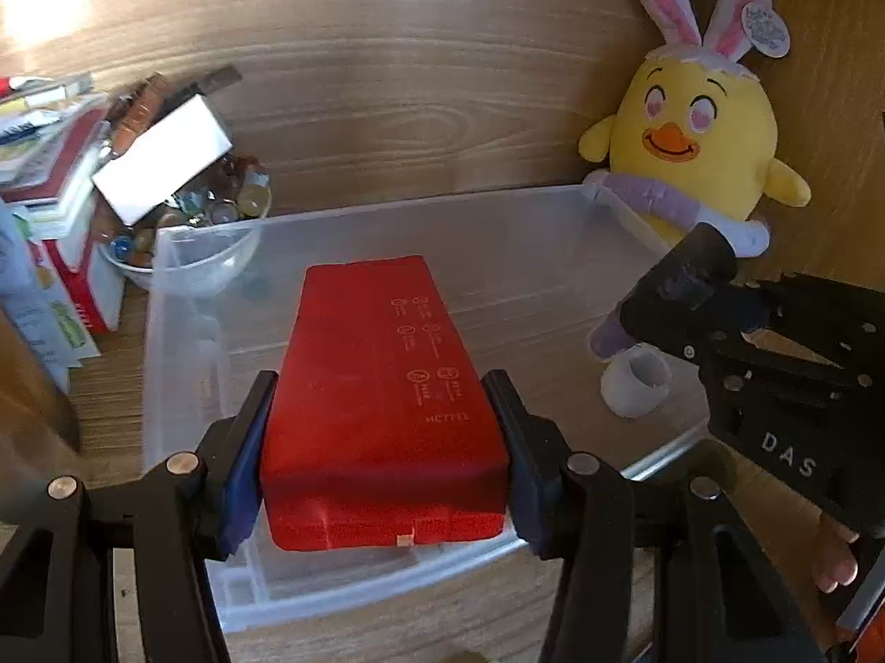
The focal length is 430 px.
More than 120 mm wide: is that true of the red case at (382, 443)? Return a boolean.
false
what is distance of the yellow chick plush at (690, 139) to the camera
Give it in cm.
Close to 24.5 cm.
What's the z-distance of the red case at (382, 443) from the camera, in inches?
I'd say 3.4 in.
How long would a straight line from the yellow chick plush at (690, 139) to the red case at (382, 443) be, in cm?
Roughly 30.4 cm.
